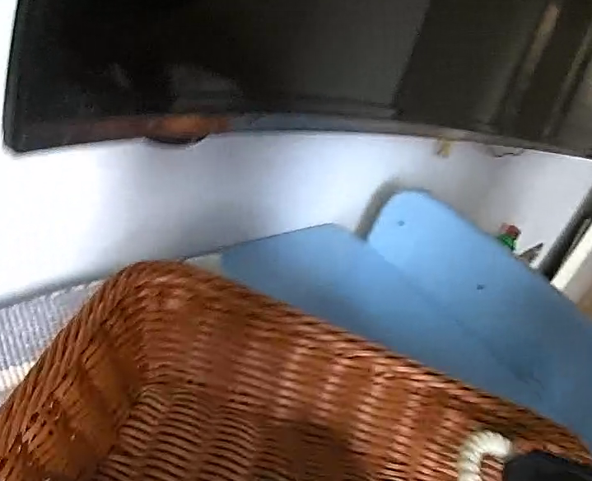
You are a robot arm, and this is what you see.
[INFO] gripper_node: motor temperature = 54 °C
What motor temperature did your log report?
54 °C
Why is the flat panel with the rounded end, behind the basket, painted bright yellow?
It isn't yellow; it's blue.
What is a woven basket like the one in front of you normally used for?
It is normally used for holding, storing or carrying things.
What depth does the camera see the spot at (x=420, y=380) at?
The spot at (x=420, y=380) sits about 25.5 cm away.
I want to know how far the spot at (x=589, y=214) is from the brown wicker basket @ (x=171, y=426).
Estimated: 167.7 cm.
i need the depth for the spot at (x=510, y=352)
The camera is 40.7 cm from the spot at (x=510, y=352).
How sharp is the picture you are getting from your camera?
The picture is rather soft and slightly blurry, so fine details are hard to make out.
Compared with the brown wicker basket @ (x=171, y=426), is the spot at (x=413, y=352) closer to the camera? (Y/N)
N
